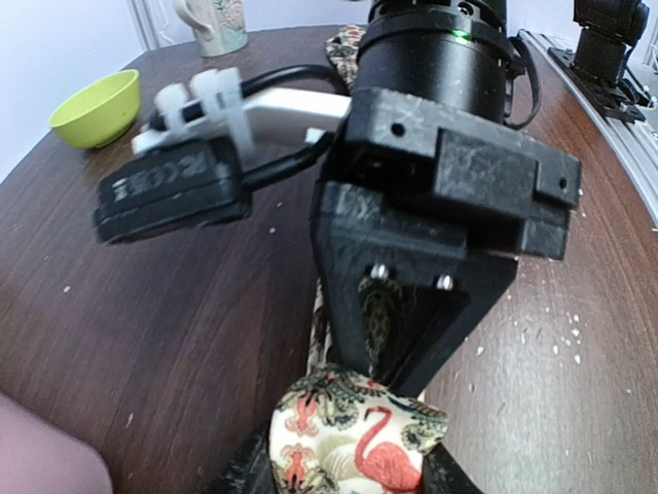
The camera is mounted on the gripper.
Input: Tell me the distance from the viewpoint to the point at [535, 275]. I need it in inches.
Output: ~6.6 inches
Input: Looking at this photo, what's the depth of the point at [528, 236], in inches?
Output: ~3.0 inches
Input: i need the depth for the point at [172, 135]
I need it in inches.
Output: ~3.5 inches
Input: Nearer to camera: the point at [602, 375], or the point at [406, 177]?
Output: the point at [406, 177]
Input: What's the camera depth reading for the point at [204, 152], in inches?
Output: ~3.7 inches
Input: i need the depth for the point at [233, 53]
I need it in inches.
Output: ~16.9 inches
